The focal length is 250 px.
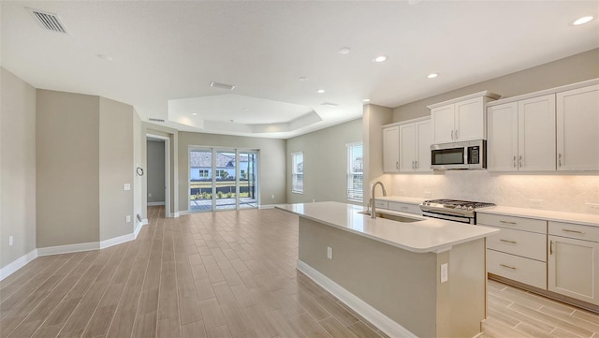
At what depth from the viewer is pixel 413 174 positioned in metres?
4.82

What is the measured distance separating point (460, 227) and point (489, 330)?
0.90 metres

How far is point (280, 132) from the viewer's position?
27.7 ft

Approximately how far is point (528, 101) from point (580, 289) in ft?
6.89

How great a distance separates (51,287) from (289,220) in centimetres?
477

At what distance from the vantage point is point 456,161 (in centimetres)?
374

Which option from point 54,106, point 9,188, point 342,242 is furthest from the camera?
point 54,106

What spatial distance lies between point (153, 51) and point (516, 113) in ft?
14.4

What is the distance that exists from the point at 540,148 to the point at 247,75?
12.3ft

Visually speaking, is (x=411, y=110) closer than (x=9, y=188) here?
No

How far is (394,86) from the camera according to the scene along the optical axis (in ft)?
13.0

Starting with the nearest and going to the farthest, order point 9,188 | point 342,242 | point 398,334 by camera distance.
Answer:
point 398,334, point 342,242, point 9,188

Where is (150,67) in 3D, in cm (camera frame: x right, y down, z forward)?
(-188, -127, 319)

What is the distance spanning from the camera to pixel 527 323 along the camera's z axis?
2264 mm

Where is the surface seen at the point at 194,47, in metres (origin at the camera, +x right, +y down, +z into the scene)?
(-1.11, -1.29, 2.68)

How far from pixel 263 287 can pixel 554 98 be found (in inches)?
157

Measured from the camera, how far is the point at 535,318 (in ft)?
7.66

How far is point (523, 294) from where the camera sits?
2789 mm

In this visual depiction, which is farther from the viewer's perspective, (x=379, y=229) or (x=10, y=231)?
(x=10, y=231)

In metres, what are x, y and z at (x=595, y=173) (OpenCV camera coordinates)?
(3.09, 0.05, 2.64)

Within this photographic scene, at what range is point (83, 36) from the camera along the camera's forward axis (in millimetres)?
2455

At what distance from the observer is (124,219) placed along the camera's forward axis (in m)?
4.94

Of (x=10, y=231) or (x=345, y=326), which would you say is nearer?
(x=345, y=326)
